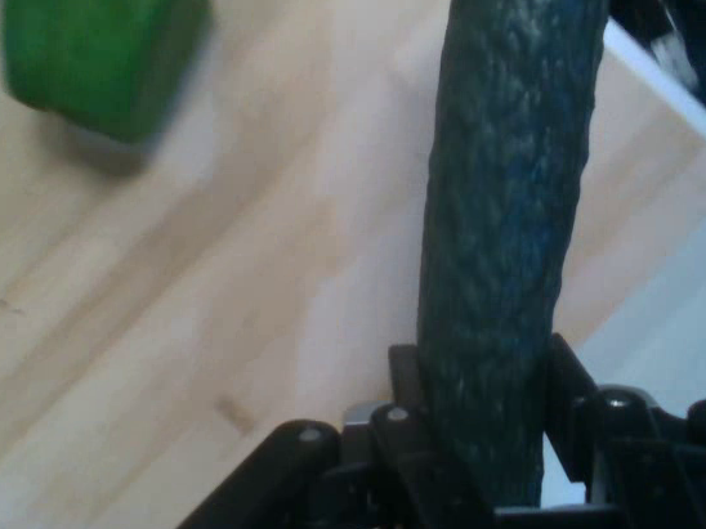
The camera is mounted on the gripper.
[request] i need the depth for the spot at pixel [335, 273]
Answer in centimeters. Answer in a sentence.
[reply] From the viewpoint of this photo, the spot at pixel [335, 273] is 33.0 centimeters away.
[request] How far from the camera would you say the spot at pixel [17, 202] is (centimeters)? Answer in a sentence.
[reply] The z-distance from the camera to the spot at pixel [17, 202] is 33.6 centimeters.
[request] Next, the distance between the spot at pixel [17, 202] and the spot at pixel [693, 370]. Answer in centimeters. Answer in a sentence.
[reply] The distance of the spot at pixel [17, 202] from the spot at pixel [693, 370] is about 29.3 centimeters.
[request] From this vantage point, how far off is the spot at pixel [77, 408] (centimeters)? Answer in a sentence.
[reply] From where the picture was taken, the spot at pixel [77, 408] is about 33.2 centimeters away.
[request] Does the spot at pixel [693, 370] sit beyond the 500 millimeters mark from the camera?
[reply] no
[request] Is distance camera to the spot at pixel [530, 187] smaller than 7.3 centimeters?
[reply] no
